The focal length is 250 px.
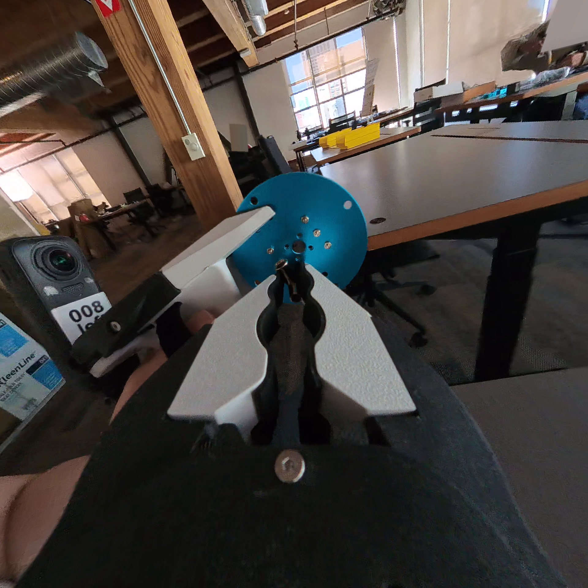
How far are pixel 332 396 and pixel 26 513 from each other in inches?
12.39

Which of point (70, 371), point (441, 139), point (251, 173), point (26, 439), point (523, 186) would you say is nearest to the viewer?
point (70, 371)

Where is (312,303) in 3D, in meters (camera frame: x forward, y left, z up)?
(0.105, -0.008, -0.004)

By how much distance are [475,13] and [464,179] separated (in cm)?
656.2

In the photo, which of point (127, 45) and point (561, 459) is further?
point (127, 45)

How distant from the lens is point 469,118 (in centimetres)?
238.9

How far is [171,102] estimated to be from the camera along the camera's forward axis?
4.445 feet

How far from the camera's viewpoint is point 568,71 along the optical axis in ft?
5.250

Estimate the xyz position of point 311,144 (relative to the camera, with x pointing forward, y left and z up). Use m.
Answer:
(4.003, -0.291, 2.433)

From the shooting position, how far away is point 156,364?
144mm

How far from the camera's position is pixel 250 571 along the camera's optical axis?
38 millimetres

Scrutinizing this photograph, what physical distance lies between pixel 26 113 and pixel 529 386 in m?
7.567

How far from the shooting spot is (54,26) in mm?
2993

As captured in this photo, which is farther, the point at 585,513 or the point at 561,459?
the point at 561,459

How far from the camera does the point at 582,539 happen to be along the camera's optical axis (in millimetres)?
158

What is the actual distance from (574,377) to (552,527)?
140mm

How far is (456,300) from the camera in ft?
4.365

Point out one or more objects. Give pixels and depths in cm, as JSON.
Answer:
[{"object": "small dark screw", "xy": [288, 277], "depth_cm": 13.5}, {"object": "blue label", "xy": [22, 372], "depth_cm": 164.4}, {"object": "round blue metal disc", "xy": [302, 222], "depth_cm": 13.9}, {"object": "wooden post", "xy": [165, 109], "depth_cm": 137.3}]
